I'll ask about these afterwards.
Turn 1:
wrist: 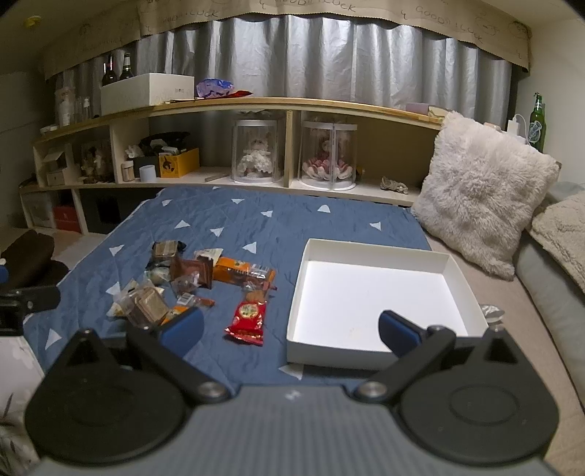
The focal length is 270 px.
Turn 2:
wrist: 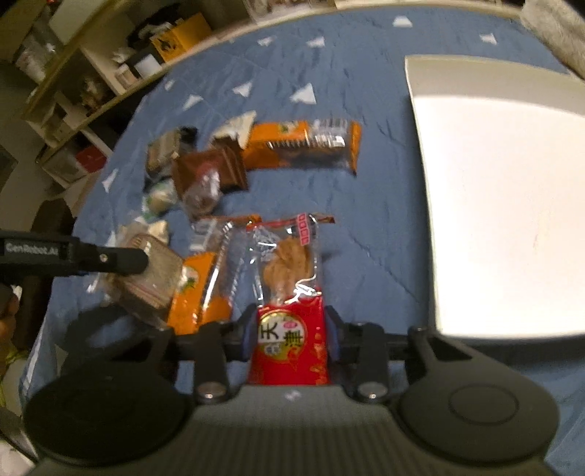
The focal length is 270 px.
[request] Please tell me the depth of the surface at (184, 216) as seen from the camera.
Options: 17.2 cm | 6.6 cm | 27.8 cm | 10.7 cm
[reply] 27.8 cm
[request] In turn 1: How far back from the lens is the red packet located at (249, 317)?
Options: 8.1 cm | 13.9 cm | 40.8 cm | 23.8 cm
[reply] 40.8 cm
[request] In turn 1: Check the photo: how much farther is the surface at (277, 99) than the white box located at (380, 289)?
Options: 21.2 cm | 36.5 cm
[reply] 21.2 cm
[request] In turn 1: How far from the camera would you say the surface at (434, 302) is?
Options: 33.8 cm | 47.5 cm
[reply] 47.5 cm
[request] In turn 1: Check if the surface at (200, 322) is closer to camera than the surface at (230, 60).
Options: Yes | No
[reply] Yes
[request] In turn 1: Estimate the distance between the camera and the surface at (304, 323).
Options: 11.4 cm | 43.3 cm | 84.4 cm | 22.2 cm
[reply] 43.3 cm
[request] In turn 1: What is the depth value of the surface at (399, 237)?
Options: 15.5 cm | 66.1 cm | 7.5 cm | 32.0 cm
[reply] 66.1 cm
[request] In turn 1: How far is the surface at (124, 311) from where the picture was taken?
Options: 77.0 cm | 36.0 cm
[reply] 36.0 cm
